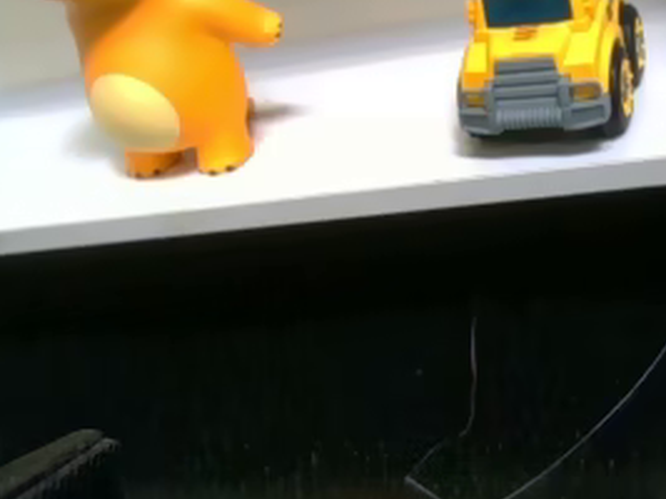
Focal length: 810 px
how far away is the point at (215, 490) from the camera in this shot
[A] 15.1 cm
[B] 33.2 cm
[C] 72.9 cm
Answer: [B]
Estimate the distance that separates the point at (215, 490) and the point at (103, 68).
[A] 10.8 cm
[B] 17.3 cm
[C] 6.8 cm
Answer: [B]
I want to know how far the point at (26, 472) is from the camera.
[A] 15.6 cm
[B] 5.6 cm
[C] 9.3 cm
[D] 3.3 cm
Answer: [C]
